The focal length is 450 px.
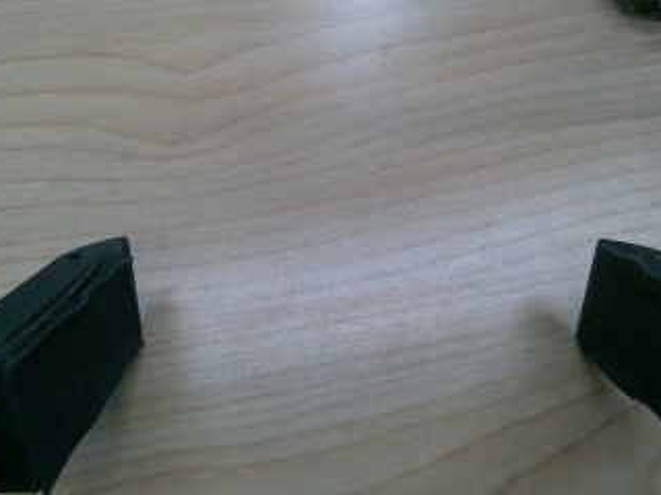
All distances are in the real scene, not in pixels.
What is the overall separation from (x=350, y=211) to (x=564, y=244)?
5.2 centimetres

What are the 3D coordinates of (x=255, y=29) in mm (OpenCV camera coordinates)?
(-23, -66, 134)

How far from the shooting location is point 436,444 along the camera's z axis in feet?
0.30

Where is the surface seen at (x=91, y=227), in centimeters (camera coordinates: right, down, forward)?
(-5.8, -0.5, 10.6)

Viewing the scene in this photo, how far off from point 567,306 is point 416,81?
7.2 centimetres

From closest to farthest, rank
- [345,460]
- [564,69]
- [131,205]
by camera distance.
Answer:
1. [345,460]
2. [131,205]
3. [564,69]

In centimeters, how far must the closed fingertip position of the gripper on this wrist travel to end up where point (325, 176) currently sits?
2.1

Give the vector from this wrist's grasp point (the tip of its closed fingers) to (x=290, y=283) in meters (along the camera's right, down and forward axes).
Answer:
(-0.015, 0.006, -0.009)

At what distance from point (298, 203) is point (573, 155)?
73mm

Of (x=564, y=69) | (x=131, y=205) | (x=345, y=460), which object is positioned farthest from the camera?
(x=564, y=69)

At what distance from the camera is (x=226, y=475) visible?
87mm

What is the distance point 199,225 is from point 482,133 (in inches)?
3.07

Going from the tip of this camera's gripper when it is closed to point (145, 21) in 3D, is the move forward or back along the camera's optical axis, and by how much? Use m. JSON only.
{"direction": "forward", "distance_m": 0.023}

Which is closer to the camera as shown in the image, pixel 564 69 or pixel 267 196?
pixel 267 196

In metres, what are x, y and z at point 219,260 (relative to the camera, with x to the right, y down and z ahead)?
(-0.026, 0.003, 0.104)

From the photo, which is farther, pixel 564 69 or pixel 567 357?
pixel 564 69

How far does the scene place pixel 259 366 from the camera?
3.75 inches

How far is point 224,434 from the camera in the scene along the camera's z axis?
90 mm

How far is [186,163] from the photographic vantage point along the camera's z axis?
0.375 ft

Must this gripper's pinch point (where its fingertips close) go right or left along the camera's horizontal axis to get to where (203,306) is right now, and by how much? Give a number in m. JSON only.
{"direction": "left", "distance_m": 0.034}

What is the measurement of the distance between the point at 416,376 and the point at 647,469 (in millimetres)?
47

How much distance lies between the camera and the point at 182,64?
0.419ft

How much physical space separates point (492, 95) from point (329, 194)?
0.06 meters

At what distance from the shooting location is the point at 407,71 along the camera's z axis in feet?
0.42

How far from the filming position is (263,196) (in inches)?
4.38

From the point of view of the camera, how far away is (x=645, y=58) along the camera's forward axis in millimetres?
134
